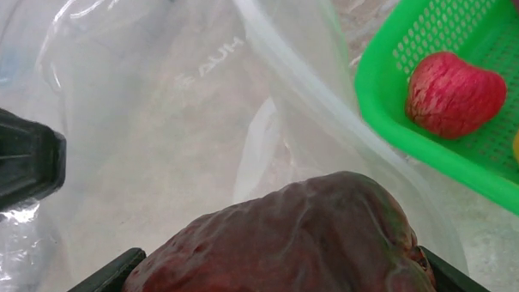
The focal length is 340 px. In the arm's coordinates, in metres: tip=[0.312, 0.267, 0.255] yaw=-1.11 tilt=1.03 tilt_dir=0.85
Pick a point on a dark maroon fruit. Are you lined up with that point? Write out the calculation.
Dark maroon fruit: pixel (274, 271)
Going straight down, the gripper lands at: (276, 265)
Offset right in the image ≈ 0.015 m
Offset up in the image ≈ -0.004 m
Image right, in the arm's axes = (cos(yaw), sin(yaw)) = (cos(-1.11), sin(-1.11)) = (0.445, -0.896)
Image up, in the arm's axes = (-sin(yaw), cos(yaw)) = (0.896, 0.445)
Move = offset right × image right + offset up × image up = 0.015 × (0.445, -0.896) + (-0.004) × (0.896, 0.445) = (0.003, -0.015) m
Target = tip + move = (0.312, 0.267) + (0.003, -0.015) = (0.315, 0.252) m
Length of the move = √(0.003² + (-0.015)²) = 0.015 m
Lined up (within 0.02 m)? 0.015 < 0.02, so yes
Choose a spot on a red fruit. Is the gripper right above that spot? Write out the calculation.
Red fruit: pixel (455, 93)
Going straight down, the gripper lands at: (276, 265)
Offset right in the image ≈ 0.055 m
Offset up in the image ≈ 0.139 m
Image right, in the arm's axes = (cos(yaw), sin(yaw)) = (cos(-1.11), sin(-1.11)) = (0.445, -0.896)
Image up, in the arm's axes = (-sin(yaw), cos(yaw)) = (0.896, 0.445)
Move = offset right × image right + offset up × image up = 0.055 × (0.445, -0.896) + 0.139 × (0.896, 0.445) = (0.149, 0.013) m
Target = tip + move = (0.312, 0.267) + (0.149, 0.013) = (0.461, 0.280) m
Length of the move = √(0.149² + 0.013²) = 0.150 m
Lined up (within 0.02 m)? 0.150 ≥ 0.02, so no
